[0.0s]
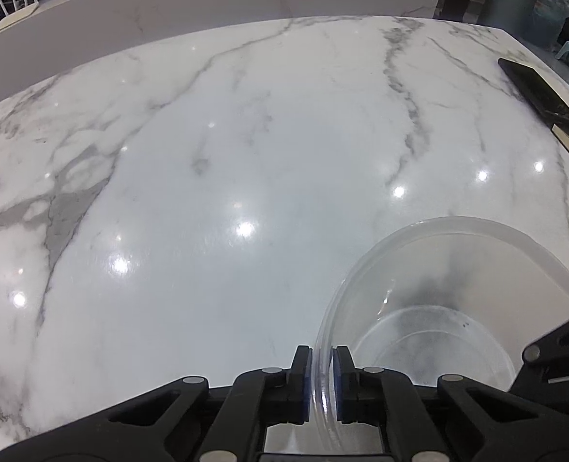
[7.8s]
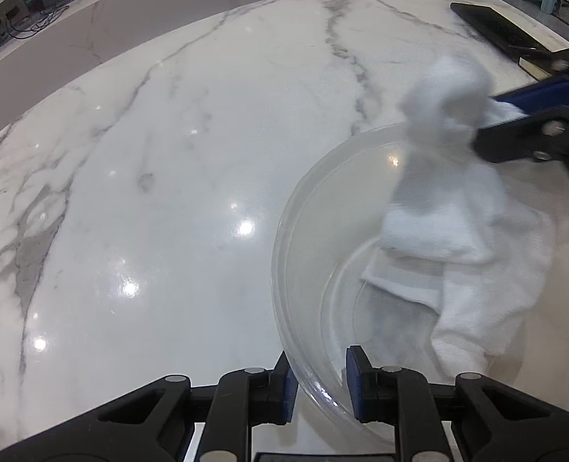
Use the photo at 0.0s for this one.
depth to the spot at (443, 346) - 8 in
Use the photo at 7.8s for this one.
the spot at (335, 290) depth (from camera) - 7 in
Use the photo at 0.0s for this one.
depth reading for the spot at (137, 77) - 14 in
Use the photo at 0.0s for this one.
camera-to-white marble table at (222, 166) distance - 11 in
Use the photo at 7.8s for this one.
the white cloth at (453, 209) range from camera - 6 in
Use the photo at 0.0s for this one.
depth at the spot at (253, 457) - 2 in
